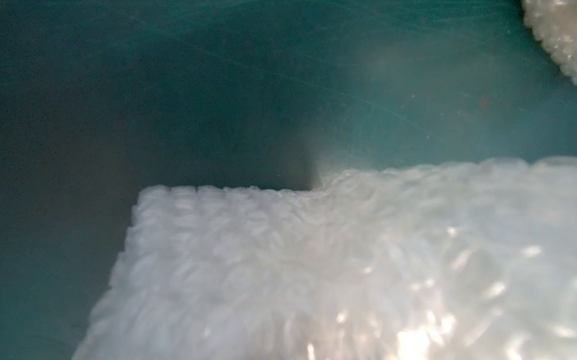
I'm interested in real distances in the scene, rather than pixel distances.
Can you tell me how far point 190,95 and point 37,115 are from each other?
0.060 m

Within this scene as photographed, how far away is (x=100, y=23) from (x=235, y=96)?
5.4cm

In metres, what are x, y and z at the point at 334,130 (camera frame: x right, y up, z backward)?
(0.025, 0.025, -0.117)

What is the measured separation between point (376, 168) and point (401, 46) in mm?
60

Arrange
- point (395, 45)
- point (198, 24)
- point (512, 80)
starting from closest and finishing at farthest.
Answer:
point (198, 24)
point (395, 45)
point (512, 80)

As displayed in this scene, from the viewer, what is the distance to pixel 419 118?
4.99 inches

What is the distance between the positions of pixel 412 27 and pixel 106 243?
0.183 meters

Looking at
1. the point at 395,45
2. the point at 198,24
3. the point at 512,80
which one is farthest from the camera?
the point at 512,80

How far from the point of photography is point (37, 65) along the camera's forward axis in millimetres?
83

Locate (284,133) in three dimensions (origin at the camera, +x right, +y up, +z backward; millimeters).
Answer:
(-2, 22, -112)

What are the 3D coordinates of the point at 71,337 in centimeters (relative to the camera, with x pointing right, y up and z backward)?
(-12.0, -8.1, -11.5)

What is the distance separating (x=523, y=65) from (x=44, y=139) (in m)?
0.248

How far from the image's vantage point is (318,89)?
0.110 metres

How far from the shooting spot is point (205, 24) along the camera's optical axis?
0.092 m

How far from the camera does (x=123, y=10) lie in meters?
0.084

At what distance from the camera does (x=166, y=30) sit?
0.292 ft

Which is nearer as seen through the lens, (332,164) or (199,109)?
(199,109)

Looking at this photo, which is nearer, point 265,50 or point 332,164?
point 265,50

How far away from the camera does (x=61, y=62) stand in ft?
0.276

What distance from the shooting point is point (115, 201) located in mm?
102

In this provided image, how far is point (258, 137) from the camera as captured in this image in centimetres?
10.9

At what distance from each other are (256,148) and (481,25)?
5.27 inches
